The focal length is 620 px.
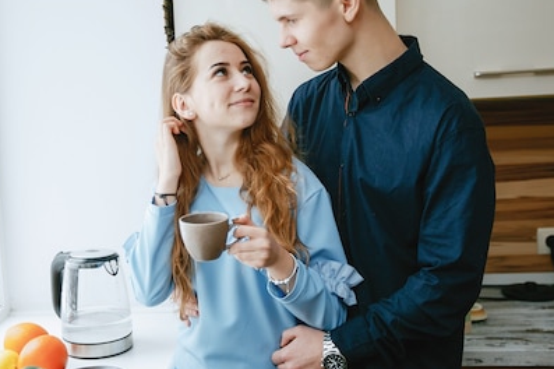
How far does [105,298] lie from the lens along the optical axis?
1636 millimetres

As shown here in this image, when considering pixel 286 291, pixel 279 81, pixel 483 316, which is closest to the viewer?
pixel 286 291

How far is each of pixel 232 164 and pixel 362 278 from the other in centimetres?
38

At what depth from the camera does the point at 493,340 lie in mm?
1834

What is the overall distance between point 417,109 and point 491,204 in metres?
0.24

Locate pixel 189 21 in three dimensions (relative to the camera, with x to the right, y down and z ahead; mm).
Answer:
(-235, -434, 1657)

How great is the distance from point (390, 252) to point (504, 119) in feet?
3.74

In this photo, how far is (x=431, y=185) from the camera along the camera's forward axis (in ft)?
4.26

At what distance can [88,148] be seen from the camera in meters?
1.84

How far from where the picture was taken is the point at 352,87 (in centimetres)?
144

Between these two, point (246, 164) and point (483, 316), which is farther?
point (483, 316)

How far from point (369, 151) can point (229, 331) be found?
487 mm

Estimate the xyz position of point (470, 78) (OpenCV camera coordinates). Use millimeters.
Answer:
(548, -300, 1837)

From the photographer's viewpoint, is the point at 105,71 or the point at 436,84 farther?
the point at 105,71

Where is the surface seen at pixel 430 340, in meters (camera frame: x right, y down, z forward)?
(0.32, 0.33, 1.36)

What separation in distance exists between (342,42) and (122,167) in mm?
799

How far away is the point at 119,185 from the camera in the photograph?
1848 millimetres

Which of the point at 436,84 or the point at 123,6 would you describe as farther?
the point at 123,6

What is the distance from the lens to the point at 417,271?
1.37 metres

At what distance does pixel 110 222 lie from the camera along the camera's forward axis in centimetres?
186

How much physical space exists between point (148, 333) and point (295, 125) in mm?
701

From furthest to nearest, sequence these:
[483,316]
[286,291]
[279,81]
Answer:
[483,316] > [279,81] > [286,291]

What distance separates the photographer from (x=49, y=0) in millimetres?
1793
